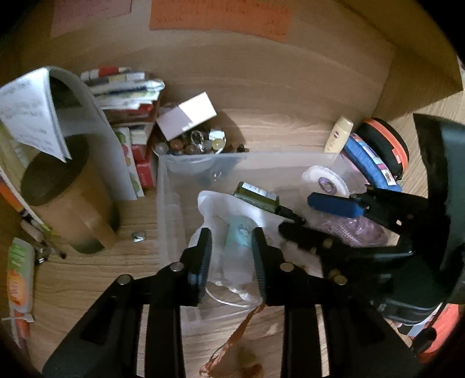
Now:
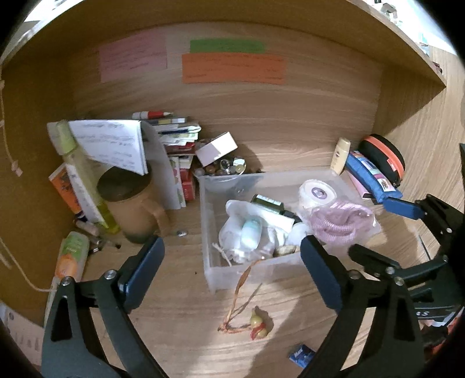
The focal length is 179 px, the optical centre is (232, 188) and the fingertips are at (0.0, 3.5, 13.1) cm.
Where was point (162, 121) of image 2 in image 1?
[113, 78]
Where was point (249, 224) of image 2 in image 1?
[236, 237]
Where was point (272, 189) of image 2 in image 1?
[259, 171]
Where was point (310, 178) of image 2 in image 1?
[311, 162]
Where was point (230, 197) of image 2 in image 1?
[203, 183]
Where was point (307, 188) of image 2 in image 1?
[313, 177]
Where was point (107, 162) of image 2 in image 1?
[29, 144]
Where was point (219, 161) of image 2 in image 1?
[189, 134]
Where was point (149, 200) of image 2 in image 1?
[82, 198]
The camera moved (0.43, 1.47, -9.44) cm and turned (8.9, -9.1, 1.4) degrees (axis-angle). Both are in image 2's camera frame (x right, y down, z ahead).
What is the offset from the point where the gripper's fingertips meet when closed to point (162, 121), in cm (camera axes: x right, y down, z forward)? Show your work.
Same point in image 1: (113, 78)
Lens distortion: too large to triangulate
Estimated depth: about 28.6 cm
Right of the camera: about -12.6 cm
Down from the camera: about -12.0 cm
Offset = (right, down, depth) - fingertips = (-12.6, -12.0, 28.6) - (0.0, 3.5, 13.1) = (-12.6, -15.5, 15.5) cm
Would the fingertips close on that exact spot? no
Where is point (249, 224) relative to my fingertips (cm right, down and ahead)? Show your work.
Same point in image 1: (236, 237)
Lens distortion: small
With the camera's turn undone = (236, 237) rotated by (-8.9, 9.1, -1.4) degrees = (268, 269)
Parallax in y = 269 - 224 = 45 px
Pixels from centre = 269 - 188 = 81 px
Depth = (focal length * move down - pixels from centre * move ahead) / parallax = (179 * 1.47 - 81 * (-9.44)) / 45 = (263.13 - (-764.64)) / 45 = 1027.77 / 45 = 22.8 cm
Right of the camera = (x - centre x) * depth / focal length = (249 - 232) * 22.8 / 179 = 2.2 cm
Down from the camera = (y - centre y) * depth / focal length = (224 - 188) * 22.8 / 179 = 4.6 cm
Offset = (right, down, depth) - fingertips = (2.2, 4.6, 22.8) - (0.0, 3.5, 13.1) = (2.2, 1.1, 9.7) cm
Would the fingertips close on that exact spot? no
